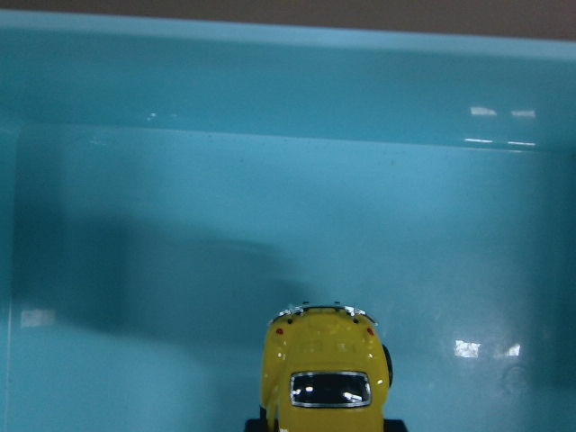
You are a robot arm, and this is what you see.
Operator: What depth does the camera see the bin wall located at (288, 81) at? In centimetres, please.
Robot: Approximately 12.8 cm
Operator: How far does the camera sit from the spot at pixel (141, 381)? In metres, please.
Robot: Approximately 0.205 m
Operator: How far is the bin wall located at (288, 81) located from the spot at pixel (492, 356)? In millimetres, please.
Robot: Approximately 165 mm
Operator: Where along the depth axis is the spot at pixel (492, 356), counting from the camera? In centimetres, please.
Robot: Approximately 20.1 cm
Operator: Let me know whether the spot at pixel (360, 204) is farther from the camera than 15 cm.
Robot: Yes
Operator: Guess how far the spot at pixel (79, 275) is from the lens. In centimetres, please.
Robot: Approximately 20.4 cm
